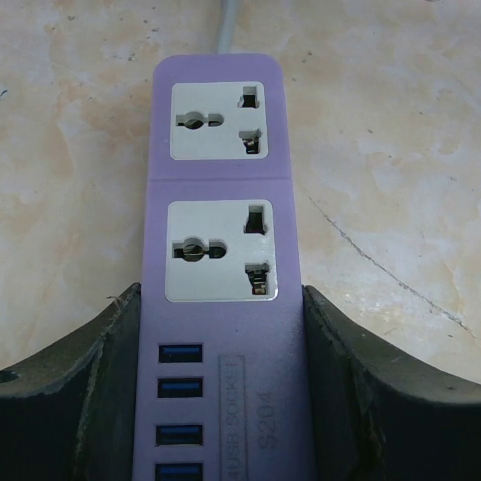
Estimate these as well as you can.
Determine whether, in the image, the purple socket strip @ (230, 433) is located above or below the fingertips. Below.
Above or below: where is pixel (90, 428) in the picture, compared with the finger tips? Below.
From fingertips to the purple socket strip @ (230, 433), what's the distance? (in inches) 1.9 inches.
